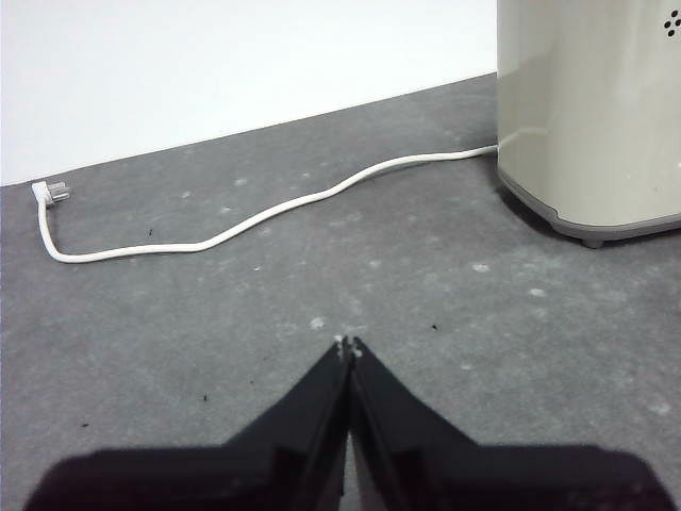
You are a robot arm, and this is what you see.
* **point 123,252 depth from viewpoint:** 456 millimeters
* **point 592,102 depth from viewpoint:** 288 millimeters
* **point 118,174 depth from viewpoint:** 666 millimeters
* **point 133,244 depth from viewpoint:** 477 millimeters
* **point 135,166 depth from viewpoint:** 681 millimeters
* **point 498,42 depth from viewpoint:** 361 millimeters
